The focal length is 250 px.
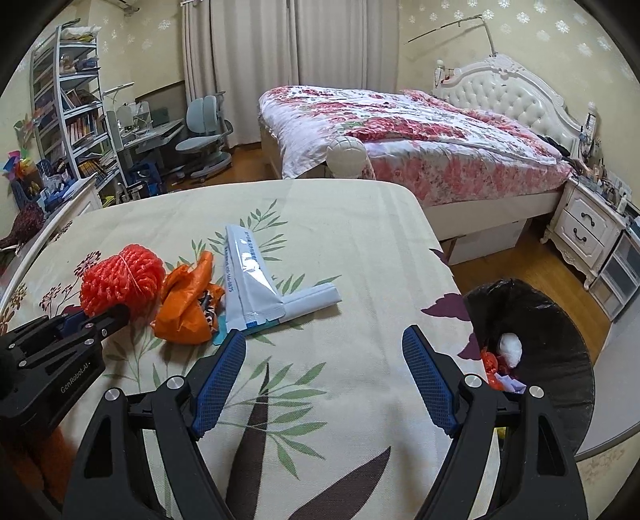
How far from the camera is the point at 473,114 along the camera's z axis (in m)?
1.322

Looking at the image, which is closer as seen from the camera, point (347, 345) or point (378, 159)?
point (347, 345)

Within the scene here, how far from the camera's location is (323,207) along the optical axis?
27.4cm

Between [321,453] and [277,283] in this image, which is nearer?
[321,453]

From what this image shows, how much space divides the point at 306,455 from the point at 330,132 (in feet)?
2.071

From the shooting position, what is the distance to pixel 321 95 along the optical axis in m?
1.565

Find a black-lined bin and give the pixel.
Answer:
(560,320)

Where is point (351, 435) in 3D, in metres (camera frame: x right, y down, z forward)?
(0.016, 0.091, 0.112)

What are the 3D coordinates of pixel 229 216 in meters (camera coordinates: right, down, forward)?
(-0.110, -0.062, 0.270)

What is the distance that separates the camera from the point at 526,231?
1304 mm

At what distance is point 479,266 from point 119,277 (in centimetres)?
135.6

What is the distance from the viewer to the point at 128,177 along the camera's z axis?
55.58 inches

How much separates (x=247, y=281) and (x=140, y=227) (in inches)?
9.29

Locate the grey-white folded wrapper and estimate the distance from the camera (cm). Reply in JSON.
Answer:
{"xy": [256, 288], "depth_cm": 16.6}

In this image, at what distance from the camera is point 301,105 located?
0.998 metres

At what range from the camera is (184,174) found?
6.542 feet

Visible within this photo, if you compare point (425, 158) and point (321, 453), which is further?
point (425, 158)

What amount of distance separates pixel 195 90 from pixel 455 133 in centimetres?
252.9

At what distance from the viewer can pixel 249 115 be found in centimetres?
224.8
